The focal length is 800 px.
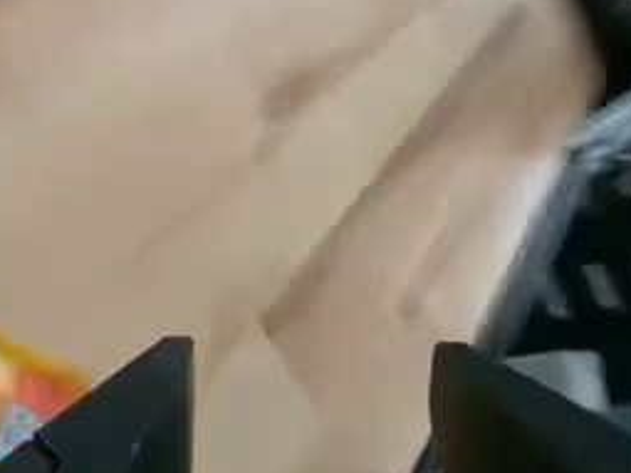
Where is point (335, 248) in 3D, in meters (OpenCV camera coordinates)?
(0.007, 0.005, 0.304)

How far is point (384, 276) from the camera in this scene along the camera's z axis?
32.6 cm

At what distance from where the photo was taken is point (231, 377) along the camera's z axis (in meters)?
0.248

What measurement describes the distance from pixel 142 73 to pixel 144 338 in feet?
0.269

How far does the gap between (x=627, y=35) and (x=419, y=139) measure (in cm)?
29.3

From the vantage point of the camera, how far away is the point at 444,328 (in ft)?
1.162

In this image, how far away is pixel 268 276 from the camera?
272 mm

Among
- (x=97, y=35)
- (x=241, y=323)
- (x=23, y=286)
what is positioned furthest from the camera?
(x=241, y=323)

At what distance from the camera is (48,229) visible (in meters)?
0.207

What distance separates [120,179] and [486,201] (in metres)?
0.231

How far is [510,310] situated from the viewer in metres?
0.408

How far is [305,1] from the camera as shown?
32.3 cm

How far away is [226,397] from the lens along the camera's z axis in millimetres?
245

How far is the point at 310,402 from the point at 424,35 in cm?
20.4

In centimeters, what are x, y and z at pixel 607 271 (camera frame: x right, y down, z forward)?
(23.6, 2.8, 66.9)

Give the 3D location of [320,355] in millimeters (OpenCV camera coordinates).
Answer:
(1, 42, 284)

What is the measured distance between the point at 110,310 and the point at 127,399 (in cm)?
14.0

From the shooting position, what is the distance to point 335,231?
0.306 meters

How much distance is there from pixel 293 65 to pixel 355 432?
0.454 ft

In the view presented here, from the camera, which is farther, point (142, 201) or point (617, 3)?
point (617, 3)

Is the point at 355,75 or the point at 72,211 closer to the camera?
the point at 72,211

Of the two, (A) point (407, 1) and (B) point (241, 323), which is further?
(A) point (407, 1)

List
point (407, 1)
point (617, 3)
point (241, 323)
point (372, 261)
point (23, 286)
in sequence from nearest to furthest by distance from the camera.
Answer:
1. point (23, 286)
2. point (241, 323)
3. point (372, 261)
4. point (407, 1)
5. point (617, 3)
